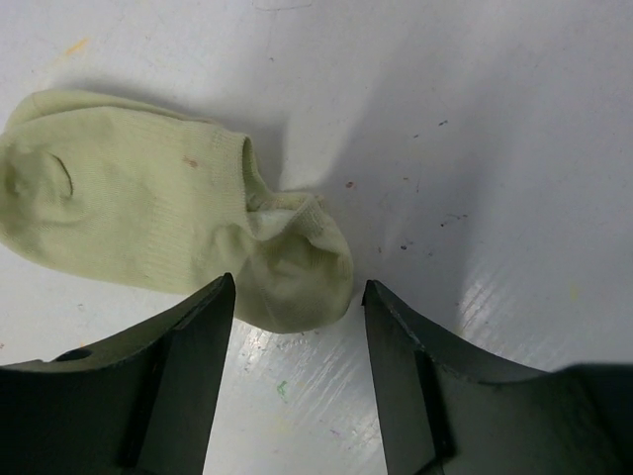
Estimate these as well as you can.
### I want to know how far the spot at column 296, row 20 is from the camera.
14.2 cm

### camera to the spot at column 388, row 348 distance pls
10.5 cm

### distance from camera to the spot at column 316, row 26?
14.1 cm

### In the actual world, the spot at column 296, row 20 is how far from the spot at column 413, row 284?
10.8 cm

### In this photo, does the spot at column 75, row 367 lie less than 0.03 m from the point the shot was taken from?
no

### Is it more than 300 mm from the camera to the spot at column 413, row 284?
no

